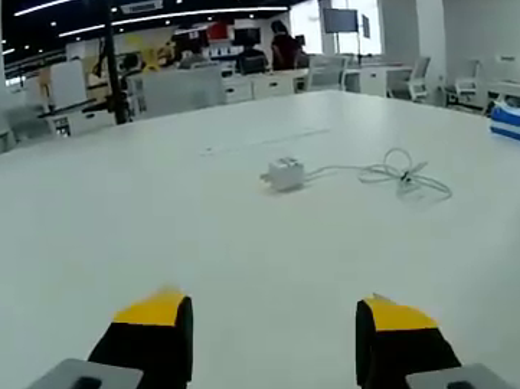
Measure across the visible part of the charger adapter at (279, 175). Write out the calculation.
True size ≈ 5.6 cm
Edge pixels: (262, 175), (304, 175)
Size in pixels = 304 − 262 = 42 px
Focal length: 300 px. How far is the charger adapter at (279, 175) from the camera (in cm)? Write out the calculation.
Depth = focal length × true size / size in pixels = 300 × 5.6 / 42 = 40.0 cm
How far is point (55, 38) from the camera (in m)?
4.69
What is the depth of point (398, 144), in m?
0.55
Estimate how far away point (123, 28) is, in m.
5.16
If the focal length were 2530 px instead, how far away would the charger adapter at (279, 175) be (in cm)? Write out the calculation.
Depth = focal length × true size / size in pixels = 2530 × 5.6 / 42 = 337.3 cm
